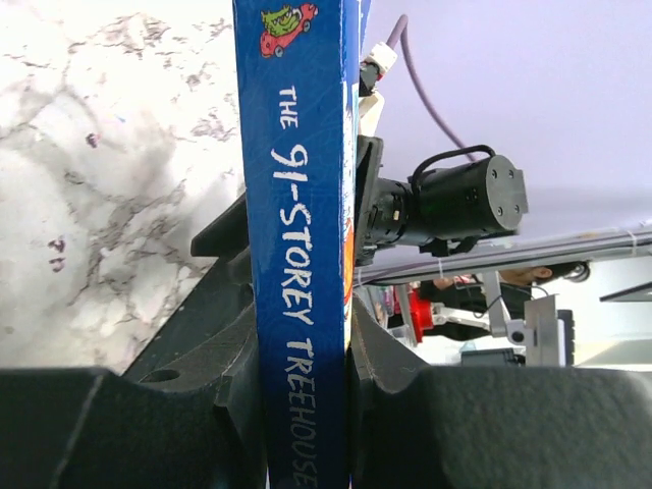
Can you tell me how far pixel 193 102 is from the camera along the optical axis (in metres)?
0.389

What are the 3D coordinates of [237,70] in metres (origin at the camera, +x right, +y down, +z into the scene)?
(-0.019, -0.036, 0.080)

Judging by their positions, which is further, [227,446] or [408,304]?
[408,304]

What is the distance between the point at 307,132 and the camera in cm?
8.1

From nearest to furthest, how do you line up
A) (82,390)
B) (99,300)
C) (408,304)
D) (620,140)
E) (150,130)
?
(82,390) → (99,300) → (150,130) → (620,140) → (408,304)

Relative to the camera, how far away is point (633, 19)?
55.1 centimetres

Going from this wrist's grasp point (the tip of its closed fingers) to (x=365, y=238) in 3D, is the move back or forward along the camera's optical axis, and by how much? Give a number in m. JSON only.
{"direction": "forward", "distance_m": 0.165}

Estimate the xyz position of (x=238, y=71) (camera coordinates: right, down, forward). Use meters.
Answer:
(-0.018, -0.036, 0.080)

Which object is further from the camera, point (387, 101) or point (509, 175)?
point (387, 101)

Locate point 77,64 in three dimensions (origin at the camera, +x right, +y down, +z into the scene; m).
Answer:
(-0.170, -0.124, 0.266)

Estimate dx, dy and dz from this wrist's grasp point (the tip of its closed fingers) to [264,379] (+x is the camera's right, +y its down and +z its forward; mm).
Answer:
(-10, 14, -48)

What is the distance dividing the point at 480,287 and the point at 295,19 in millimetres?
1457

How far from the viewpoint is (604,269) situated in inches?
94.08

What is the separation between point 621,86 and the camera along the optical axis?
596 mm

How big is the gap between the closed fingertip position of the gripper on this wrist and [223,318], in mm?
258

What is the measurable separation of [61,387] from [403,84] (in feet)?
2.324

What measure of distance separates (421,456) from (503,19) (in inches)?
27.46

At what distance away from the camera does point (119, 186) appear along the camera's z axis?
0.939 feet

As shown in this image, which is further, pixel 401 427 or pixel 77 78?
pixel 77 78

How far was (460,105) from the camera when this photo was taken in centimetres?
66.1

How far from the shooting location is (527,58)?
0.602 m

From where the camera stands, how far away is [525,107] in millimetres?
641

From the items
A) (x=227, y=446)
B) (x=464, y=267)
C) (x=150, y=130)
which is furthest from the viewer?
(x=464, y=267)

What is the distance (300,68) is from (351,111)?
1.5cm

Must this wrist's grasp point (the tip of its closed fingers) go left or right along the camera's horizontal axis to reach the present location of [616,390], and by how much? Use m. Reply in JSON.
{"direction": "right", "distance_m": 0.031}

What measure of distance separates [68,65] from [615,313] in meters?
3.116

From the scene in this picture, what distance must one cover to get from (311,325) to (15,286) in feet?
0.652
